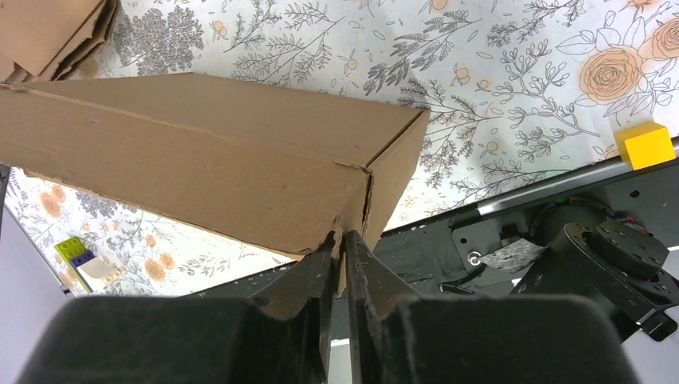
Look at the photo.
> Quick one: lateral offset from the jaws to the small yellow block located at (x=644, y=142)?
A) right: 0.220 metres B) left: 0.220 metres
A
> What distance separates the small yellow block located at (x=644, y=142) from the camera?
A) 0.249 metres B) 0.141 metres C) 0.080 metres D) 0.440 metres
A
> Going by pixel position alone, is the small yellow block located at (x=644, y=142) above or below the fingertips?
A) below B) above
B
